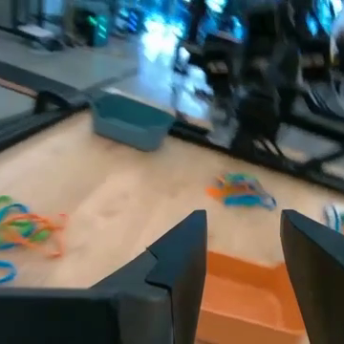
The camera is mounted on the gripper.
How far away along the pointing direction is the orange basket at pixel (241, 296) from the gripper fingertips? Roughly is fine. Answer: about 20 centimetres
